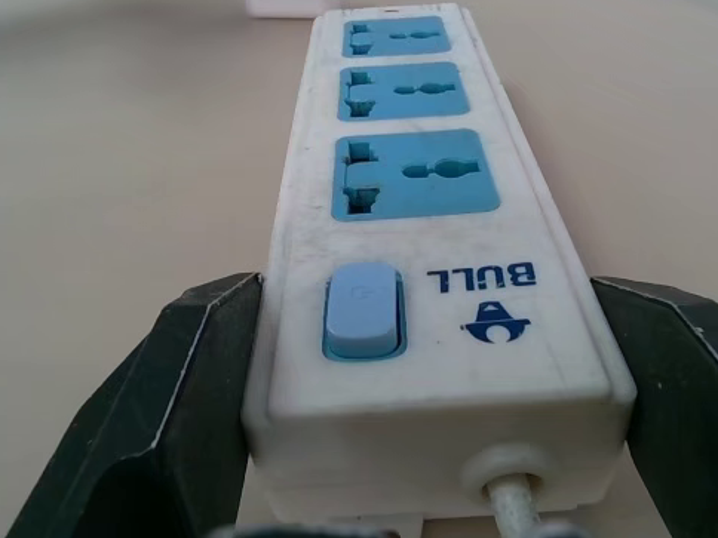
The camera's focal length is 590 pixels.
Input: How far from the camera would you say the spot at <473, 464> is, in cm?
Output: 8.1 centimetres.
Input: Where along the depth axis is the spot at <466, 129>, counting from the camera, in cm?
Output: 13.0 centimetres.
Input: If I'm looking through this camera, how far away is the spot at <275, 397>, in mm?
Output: 79 millimetres.
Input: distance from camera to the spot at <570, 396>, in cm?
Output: 7.5 centimetres.
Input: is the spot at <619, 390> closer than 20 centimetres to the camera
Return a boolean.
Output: True
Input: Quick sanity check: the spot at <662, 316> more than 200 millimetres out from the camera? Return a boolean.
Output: False
